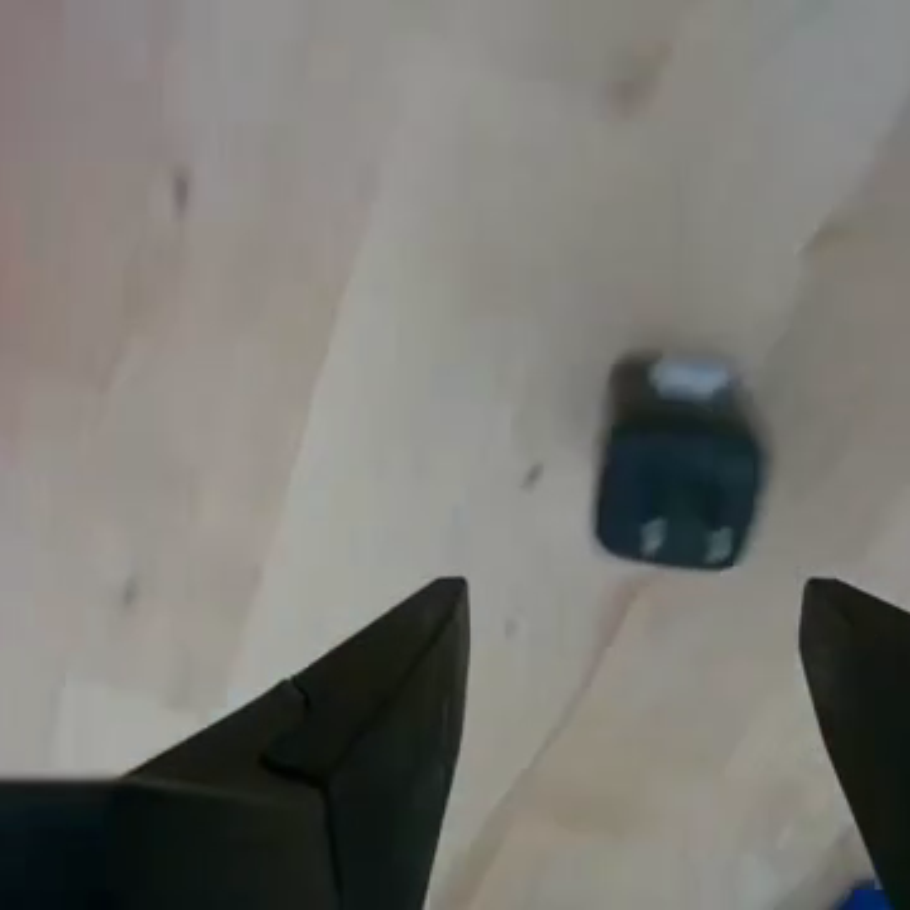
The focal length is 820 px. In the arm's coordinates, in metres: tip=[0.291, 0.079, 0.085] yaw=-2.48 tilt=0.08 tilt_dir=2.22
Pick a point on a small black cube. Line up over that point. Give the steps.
Small black cube: at (683, 456)
Spot straight below the gripper: (607, 418)
Offset right in the image ~ 0.016 m
Offset up in the image ~ -0.004 m
Image right, in the arm's axes = (cos(yaw), sin(yaw)) = (cos(-2.48), sin(-2.48)) = (-0.789, -0.614)
Image up, in the arm's axes = (-sin(yaw), cos(yaw)) = (0.614, -0.789)
Move = offset right * image right + offset up * image up = 0.016 * (-0.789, -0.614) + (-0.004) * (0.614, -0.789) = (-0.015, -0.007) m
New position = tip + move = (0.291, 0.079) + (-0.015, -0.007) = (0.276, 0.072) m
Distance to move = sqrt((-0.015)**2 + (-0.007)**2) = 0.017 m
Lined up to begin with (within 0.02 m)? 0.017 < 0.02, so yes
